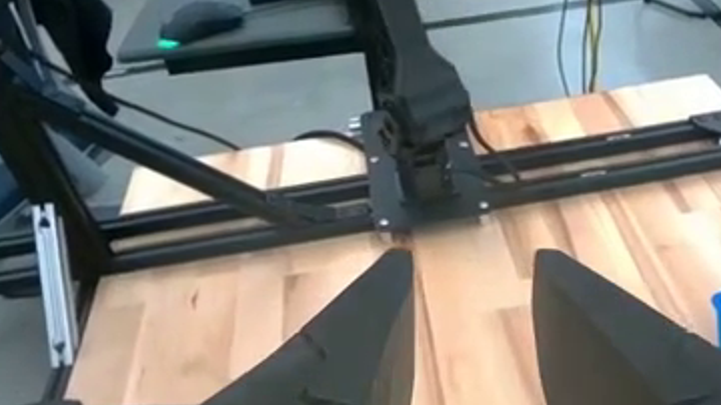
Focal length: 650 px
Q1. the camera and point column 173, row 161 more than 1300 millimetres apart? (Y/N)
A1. N.

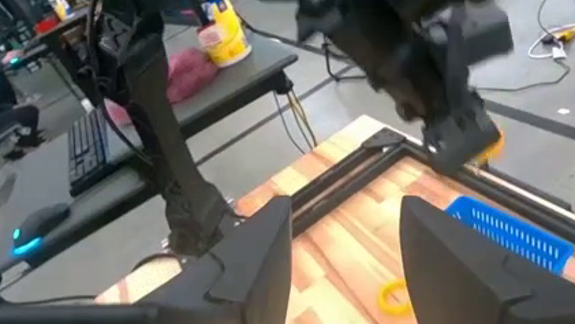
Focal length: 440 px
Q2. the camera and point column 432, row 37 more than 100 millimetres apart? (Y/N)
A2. Y.

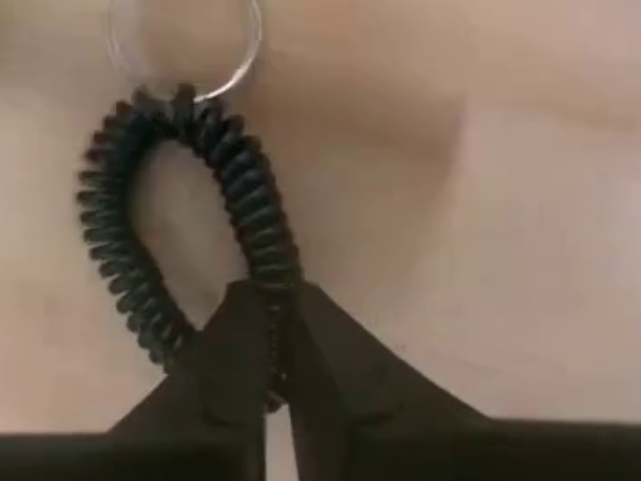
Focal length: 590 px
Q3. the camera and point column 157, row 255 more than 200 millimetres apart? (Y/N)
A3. N.

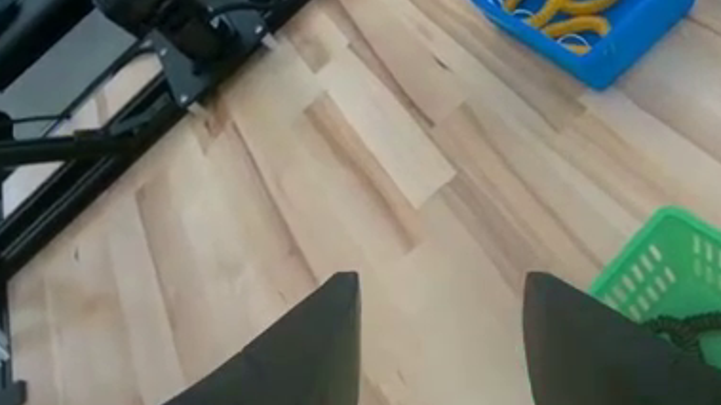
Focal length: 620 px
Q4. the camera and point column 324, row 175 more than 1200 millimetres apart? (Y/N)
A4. N.

